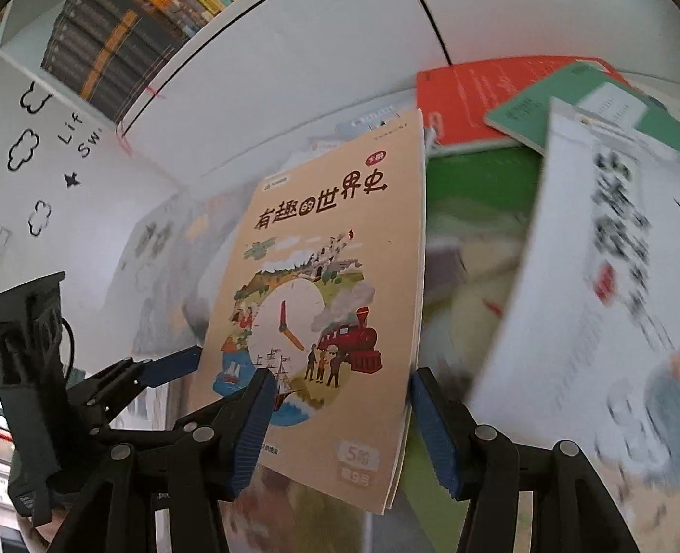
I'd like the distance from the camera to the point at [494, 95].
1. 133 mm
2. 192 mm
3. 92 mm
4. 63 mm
2.
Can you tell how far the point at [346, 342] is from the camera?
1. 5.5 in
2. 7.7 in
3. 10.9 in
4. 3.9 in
1.
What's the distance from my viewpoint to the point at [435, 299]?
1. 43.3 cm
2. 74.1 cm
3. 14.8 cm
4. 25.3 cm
3.
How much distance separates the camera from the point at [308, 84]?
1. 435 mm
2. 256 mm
2.
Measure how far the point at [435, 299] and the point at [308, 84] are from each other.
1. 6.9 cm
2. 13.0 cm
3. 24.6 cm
3.
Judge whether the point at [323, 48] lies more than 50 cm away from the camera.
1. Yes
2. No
2.
